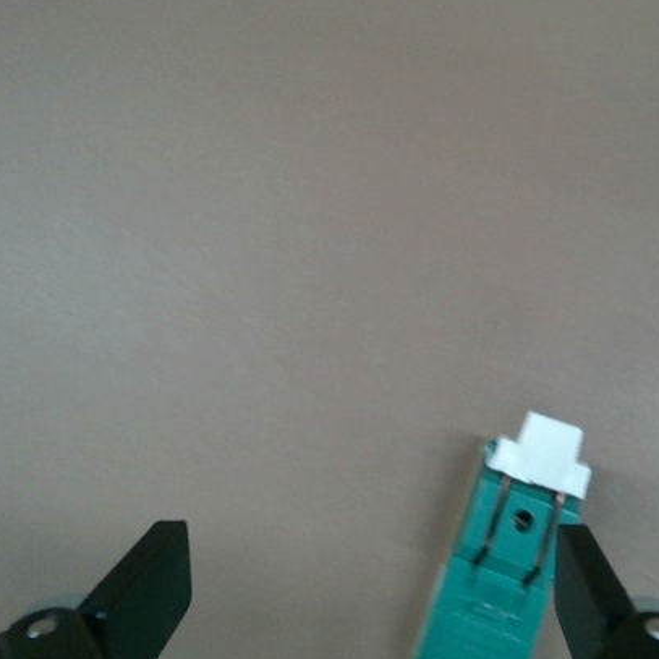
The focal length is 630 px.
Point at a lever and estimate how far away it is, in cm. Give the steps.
Position in the image: (552, 452)
Edge pixels: (534, 483), (555, 420)
Size in pixels = √((555 - 534)² + (483 - 420)²) = 66 px
Real size ≈ 2.6 cm
Depth = focal length · real size / size in pixels = 630 · 2.6 / 66 = 24.8 cm
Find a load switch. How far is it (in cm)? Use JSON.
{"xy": [512, 599], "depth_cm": 25.4}
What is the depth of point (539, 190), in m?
0.336
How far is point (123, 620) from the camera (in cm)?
11.7
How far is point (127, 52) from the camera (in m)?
0.364
